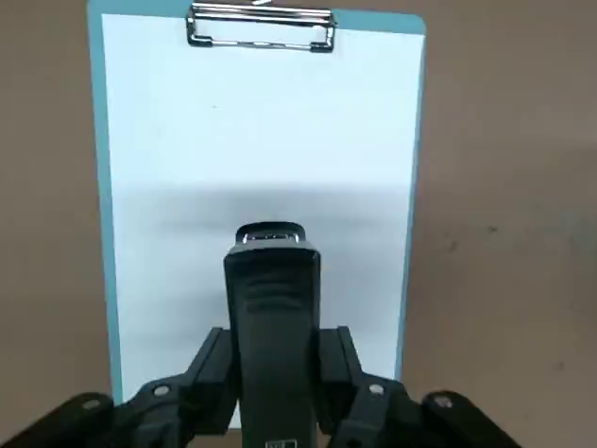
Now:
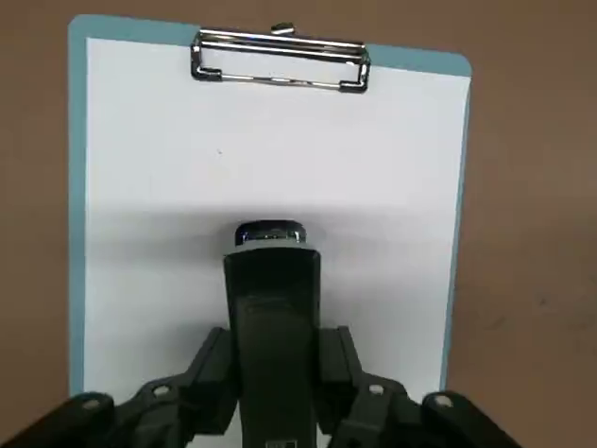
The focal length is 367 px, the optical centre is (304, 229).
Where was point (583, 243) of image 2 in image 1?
[527, 179]
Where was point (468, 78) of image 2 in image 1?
[422, 36]
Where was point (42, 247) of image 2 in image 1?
[78, 186]
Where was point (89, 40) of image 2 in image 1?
[103, 15]
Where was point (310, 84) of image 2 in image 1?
[286, 46]
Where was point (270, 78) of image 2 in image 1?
[252, 43]
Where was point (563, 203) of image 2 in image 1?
[509, 145]
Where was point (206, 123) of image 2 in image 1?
[201, 82]
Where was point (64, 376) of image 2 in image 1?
[101, 288]
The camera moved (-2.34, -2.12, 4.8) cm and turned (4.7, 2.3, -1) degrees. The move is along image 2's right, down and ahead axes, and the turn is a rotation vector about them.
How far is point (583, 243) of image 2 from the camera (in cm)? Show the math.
Match in image 1: (527, 179)
Lens distortion: small
With the camera's turn undone = (527, 179) rotated by (-4.7, -2.3, 1) degrees = (506, 214)
Disparity in x = 506 - 583 = -77 px
Pixels from centre = 506 - 304 = 202 px
Depth = (focal length × move right - pixels from centre × move ahead) / disparity = (367 × (-2.34) - 202 × 4.8) / (-77) = (-858.78 - 969.6) / (-77) = -1828.38 / (-77) = 23.7 cm
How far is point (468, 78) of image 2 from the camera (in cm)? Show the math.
Match in image 1: (422, 36)
Lens distortion: small
With the camera's turn undone = (422, 36) rotated by (-4.7, -2.3, 1) degrees = (405, 77)
Disparity in x = 405 - 468 = -63 px
Pixels from centre = 405 - 304 = 101 px
Depth = (focal length × move right - pixels from centre × move ahead) / disparity = (367 × (-2.34) - 101 × 4.8) / (-63) = (-858.78 - 484.8) / (-63) = -1343.58 / (-63) = 21.3 cm
